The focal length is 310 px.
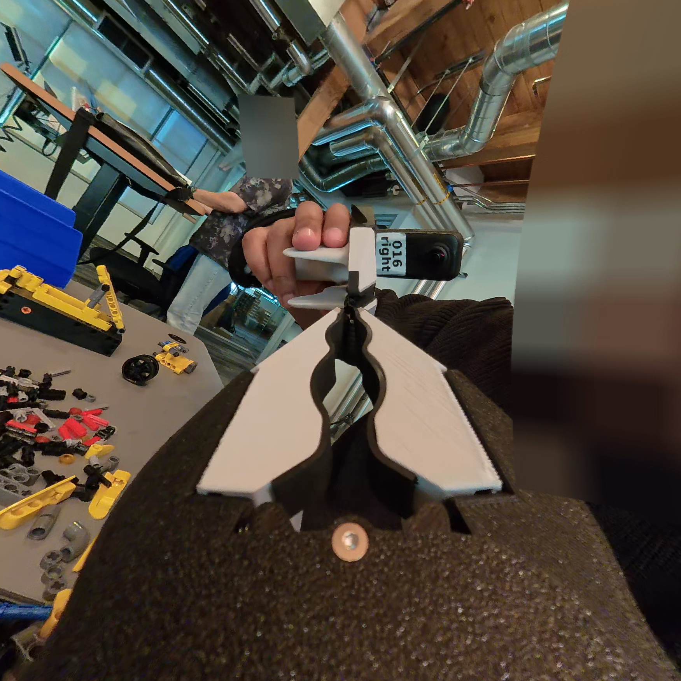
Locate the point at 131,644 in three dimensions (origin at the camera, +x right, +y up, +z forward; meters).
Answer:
(-0.027, -0.040, 0.042)

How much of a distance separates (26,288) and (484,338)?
508 mm

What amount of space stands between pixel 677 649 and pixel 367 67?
125.15 inches

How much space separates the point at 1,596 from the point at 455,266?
328 millimetres

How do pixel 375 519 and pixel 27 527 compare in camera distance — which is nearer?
pixel 27 527

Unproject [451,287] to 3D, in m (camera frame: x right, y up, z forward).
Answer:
(1.204, 0.560, 3.294)

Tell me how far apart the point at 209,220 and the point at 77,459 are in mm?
2149

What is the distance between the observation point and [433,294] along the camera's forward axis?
323.8 cm

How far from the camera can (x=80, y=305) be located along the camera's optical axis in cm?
37.7

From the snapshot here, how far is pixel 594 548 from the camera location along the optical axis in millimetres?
53

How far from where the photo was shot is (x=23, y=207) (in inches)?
14.24

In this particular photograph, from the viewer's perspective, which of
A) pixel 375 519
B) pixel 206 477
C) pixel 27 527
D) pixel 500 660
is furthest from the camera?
pixel 375 519

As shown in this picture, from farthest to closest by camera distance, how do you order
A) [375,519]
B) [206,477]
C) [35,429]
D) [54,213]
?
[54,213], [375,519], [35,429], [206,477]

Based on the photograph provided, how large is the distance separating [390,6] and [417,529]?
375.7 centimetres

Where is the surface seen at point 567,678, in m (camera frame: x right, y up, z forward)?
(0.028, -0.042, 0.037)

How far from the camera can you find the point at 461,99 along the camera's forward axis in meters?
2.839

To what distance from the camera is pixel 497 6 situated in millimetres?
2099

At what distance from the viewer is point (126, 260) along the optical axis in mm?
2198

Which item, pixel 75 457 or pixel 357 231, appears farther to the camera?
pixel 75 457

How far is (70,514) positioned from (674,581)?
37.2 cm

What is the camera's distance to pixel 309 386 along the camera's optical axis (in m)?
0.090

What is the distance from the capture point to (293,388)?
8.9cm

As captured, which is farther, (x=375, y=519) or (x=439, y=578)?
(x=375, y=519)
